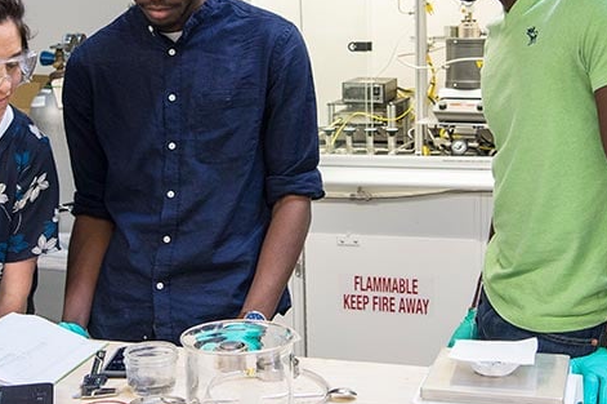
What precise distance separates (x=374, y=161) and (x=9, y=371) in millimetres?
1968

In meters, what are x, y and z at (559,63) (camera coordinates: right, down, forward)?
(0.40, -0.22, 1.62)

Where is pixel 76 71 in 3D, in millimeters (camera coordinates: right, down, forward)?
(-461, -265, 2042)

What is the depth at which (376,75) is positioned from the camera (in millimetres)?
3601

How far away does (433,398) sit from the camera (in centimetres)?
137

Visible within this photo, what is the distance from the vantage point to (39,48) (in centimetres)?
399

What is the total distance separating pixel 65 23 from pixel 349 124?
4.08ft

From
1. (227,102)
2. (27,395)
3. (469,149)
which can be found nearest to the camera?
(27,395)

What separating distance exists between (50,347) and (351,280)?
1.59 meters

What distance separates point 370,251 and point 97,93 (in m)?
1.41

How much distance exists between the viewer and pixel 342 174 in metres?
3.29

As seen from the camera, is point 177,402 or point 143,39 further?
point 143,39

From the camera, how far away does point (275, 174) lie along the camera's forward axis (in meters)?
1.99

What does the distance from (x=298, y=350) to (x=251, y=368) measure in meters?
1.84

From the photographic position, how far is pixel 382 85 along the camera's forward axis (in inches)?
136

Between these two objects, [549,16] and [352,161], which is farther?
[352,161]

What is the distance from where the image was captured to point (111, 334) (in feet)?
6.70

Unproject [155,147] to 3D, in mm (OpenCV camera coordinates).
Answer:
(-288, -105, 1967)

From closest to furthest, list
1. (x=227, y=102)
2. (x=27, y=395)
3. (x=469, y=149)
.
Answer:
(x=27, y=395), (x=227, y=102), (x=469, y=149)

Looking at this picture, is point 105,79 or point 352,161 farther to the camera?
point 352,161

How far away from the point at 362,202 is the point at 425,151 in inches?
15.5

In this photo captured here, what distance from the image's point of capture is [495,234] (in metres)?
1.84

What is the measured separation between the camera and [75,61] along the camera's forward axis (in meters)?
2.04
